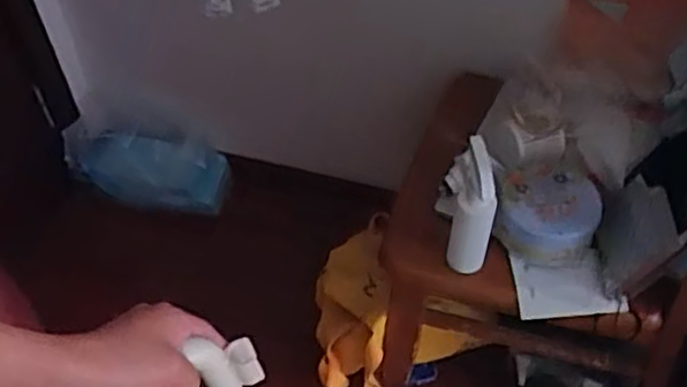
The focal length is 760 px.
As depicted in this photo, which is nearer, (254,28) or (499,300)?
(499,300)

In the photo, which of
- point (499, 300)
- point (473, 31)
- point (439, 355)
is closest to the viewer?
point (499, 300)

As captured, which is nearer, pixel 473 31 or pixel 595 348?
pixel 595 348

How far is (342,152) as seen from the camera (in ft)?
5.19

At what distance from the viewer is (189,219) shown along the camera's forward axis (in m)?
1.72

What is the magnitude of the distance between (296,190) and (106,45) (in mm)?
516

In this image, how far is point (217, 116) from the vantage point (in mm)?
1554

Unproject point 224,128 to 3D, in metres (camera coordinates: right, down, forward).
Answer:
(-0.250, -0.137, 1.590)

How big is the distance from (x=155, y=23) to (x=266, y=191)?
0.51m

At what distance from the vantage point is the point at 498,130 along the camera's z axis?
3.597ft

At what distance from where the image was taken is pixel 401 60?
1.27 meters

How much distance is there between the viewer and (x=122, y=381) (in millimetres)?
484

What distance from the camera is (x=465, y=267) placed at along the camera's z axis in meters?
1.03

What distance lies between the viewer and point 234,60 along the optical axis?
53.96 inches

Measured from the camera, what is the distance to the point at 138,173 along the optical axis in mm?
1641

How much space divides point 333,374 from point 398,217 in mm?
338

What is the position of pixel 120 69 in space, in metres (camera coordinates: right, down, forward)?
(-0.439, -0.244, 1.495)

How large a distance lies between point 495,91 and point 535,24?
13.2cm

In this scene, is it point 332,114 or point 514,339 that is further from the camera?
point 332,114

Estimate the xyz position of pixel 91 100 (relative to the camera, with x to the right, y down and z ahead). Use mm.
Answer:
(-537, -198, 1621)

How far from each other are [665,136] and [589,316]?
26.9 cm

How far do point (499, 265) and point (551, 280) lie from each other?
2.88 inches

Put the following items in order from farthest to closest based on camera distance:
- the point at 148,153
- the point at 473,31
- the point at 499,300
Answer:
the point at 148,153
the point at 473,31
the point at 499,300
